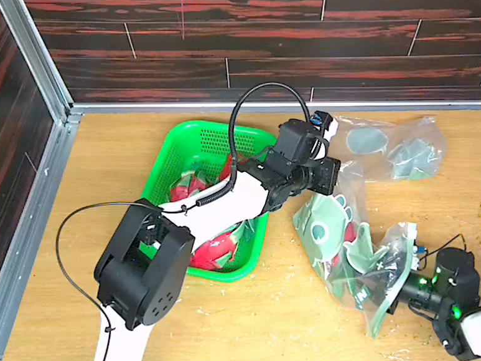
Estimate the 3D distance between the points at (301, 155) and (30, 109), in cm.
73.2
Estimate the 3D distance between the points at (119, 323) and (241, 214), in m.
0.228
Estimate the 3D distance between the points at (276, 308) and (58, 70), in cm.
80.6
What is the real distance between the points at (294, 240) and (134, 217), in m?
0.511
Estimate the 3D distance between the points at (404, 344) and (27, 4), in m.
1.062
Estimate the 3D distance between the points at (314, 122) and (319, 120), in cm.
1.0
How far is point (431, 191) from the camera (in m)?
1.066
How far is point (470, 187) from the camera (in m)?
1.072
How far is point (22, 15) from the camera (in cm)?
102.0
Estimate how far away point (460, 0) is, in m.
1.009
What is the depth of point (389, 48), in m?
1.103
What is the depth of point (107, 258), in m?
0.552
